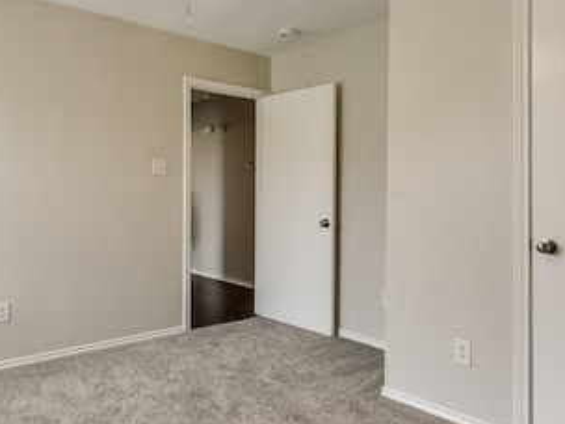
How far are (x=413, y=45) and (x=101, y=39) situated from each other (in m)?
2.09

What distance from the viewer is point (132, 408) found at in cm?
248

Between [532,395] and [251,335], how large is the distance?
202 cm

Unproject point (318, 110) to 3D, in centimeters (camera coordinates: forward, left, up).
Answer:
(392, -26, 80)

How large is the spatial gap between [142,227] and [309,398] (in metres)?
1.72

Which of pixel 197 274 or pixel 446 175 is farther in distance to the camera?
pixel 197 274

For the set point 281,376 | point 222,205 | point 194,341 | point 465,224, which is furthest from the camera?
point 222,205

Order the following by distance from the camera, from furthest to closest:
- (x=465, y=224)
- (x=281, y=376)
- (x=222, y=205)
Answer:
(x=222, y=205), (x=281, y=376), (x=465, y=224)

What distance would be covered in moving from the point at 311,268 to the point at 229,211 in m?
2.35

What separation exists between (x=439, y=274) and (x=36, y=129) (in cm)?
255

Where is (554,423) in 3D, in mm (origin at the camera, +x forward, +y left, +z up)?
(2255, -1133, -894)

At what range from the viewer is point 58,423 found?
2.28 meters

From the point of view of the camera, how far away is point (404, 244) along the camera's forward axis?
2725 mm

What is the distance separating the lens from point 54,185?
310 cm

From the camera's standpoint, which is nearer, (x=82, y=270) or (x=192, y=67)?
(x=82, y=270)

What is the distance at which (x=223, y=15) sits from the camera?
11.1 ft

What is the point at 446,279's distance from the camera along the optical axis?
256 cm

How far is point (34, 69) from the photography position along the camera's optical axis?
9.76 ft

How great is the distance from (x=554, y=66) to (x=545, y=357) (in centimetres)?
125

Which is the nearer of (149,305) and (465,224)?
(465,224)

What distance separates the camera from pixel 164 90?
3680 millimetres

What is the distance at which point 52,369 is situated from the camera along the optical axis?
294cm

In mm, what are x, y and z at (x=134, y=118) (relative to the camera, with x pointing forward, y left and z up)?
(3503, 1112, 696)
